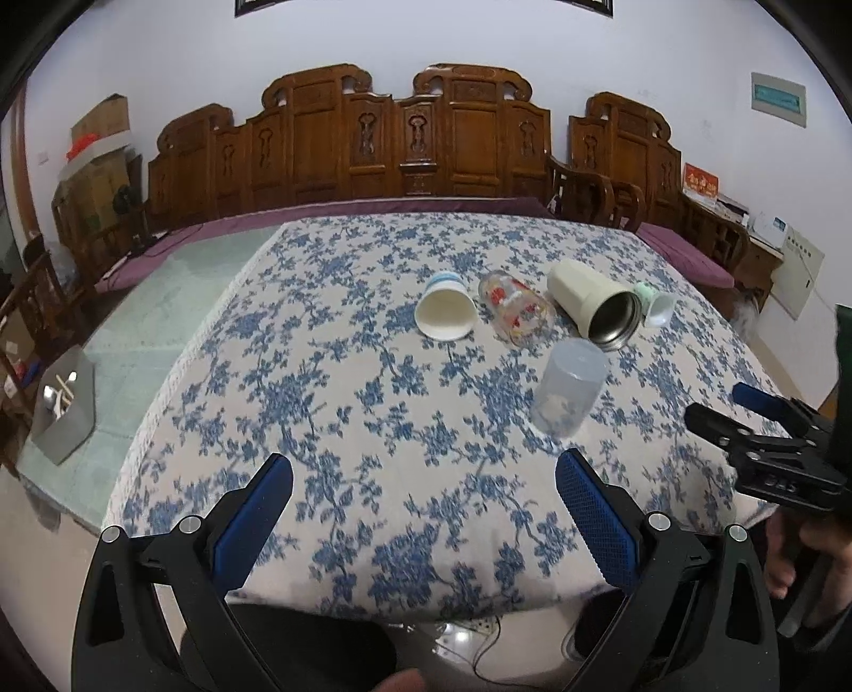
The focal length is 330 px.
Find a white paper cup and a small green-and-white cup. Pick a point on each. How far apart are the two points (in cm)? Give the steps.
White paper cup: at (446, 312), depth ≈ 38.4 cm
Small green-and-white cup: at (656, 306), depth ≈ 41.8 cm
Difference in the image plane ≈ 34.0 cm
Depth difference = 41.8 - 38.4 = 3.4 cm
Total distance = √(difference in the image plane² + depth difference²) = √(34.0² + 3.4²) = 34.2 cm
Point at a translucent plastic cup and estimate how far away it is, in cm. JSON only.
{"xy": [568, 389], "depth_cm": 25.7}
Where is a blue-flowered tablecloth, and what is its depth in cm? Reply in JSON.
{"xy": [372, 426], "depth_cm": 30.5}
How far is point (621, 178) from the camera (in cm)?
122.0
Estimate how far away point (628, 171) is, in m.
1.192
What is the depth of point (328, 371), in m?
0.359
